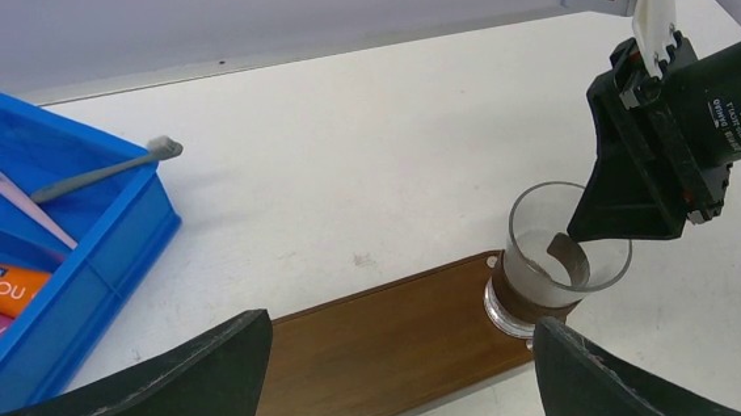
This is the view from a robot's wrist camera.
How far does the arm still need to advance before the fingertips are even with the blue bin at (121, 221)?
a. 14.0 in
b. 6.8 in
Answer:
b
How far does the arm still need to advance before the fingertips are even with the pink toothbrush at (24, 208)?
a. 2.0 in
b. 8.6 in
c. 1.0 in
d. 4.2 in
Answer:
b
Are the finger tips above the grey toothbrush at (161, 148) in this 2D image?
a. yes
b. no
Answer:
b
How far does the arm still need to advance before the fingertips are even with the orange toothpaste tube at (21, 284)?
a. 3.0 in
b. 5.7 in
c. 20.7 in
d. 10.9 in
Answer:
b
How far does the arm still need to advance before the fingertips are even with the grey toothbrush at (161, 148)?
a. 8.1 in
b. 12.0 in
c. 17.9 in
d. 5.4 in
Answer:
a
